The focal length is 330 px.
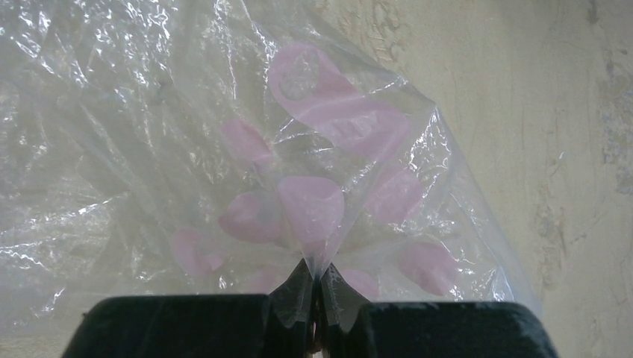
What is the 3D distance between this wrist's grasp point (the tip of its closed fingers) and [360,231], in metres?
0.092

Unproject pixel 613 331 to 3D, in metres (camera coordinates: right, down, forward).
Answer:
(0.323, 0.164, 0.355)

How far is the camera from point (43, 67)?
0.156 meters

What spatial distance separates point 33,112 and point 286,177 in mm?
133

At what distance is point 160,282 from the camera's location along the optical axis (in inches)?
7.18

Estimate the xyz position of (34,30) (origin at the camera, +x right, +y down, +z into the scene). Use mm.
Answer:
(-139, -74, 155)

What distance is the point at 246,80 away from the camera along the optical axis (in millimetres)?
196

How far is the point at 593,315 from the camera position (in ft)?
1.110

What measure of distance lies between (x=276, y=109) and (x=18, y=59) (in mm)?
127

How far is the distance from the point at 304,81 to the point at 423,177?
0.378ft

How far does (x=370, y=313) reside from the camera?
33 millimetres

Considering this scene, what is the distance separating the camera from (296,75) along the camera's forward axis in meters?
0.212

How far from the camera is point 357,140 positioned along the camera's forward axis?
0.229 m

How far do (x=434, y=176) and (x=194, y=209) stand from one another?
17.4 centimetres

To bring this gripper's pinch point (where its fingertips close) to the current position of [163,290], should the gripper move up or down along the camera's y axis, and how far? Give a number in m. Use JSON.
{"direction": "down", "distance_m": 0.025}

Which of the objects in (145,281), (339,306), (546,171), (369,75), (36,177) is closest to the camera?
(339,306)

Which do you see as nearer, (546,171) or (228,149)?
(228,149)

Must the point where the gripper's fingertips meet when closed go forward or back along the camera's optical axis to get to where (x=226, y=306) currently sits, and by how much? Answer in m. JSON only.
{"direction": "back", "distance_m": 0.112}

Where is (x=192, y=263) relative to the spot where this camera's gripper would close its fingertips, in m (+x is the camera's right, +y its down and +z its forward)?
(-0.073, 0.011, 0.043)

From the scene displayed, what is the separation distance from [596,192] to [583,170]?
0.033 meters

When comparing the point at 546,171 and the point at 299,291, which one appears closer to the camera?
the point at 299,291

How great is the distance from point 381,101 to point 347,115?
0.031 m

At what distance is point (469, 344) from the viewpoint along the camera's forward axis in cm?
3.1

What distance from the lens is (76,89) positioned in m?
0.162

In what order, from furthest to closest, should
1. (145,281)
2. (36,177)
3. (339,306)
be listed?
(145,281) → (36,177) → (339,306)

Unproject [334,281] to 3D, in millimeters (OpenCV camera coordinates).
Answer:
(4, 32, 104)

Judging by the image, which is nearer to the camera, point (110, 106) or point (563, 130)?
point (110, 106)
